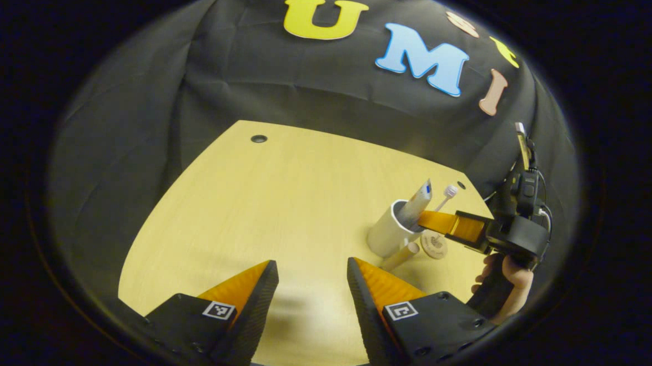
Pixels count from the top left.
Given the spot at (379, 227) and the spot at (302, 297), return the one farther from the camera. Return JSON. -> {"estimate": "spot at (379, 227)"}
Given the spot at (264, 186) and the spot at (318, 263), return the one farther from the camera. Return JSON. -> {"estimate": "spot at (264, 186)"}
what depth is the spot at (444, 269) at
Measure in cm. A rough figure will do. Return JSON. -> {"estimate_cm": 31}
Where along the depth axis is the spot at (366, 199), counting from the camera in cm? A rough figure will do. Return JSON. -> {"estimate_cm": 44}
